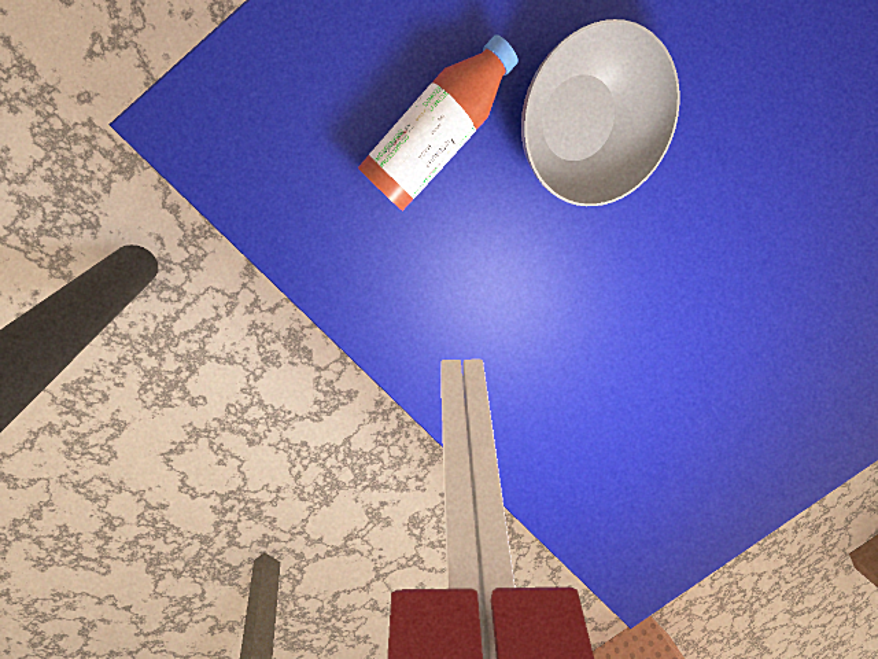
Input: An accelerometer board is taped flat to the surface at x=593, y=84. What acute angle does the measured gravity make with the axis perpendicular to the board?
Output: approx. 1°
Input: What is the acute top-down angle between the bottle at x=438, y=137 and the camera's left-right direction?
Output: approx. 45°
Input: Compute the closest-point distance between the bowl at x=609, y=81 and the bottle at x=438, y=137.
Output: approx. 1.8 cm
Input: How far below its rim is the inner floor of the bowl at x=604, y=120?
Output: approx. 4.7 cm
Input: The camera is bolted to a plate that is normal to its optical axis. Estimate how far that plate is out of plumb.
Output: approx. 62°
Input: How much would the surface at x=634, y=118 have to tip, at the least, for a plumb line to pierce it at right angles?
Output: approx. 39°
